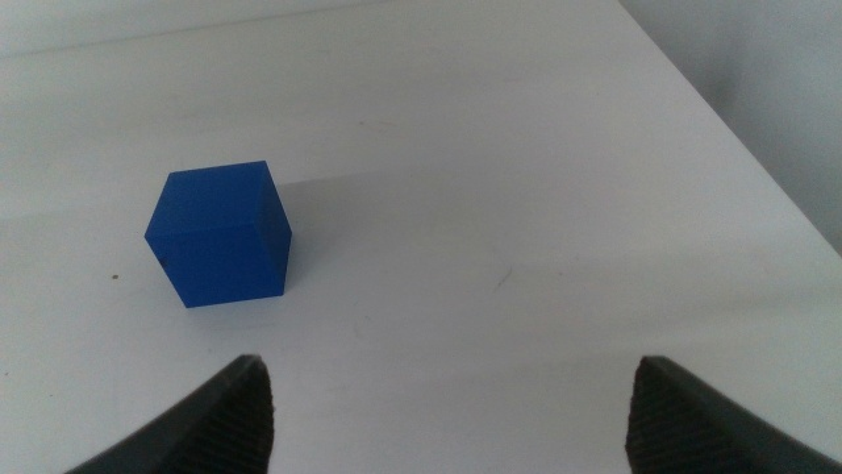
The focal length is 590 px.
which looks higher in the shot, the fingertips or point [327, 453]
The fingertips.
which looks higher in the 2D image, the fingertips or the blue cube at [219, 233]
The blue cube at [219, 233].
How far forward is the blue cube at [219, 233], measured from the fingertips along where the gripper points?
15.8 cm.
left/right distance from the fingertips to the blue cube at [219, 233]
10.1 cm left.
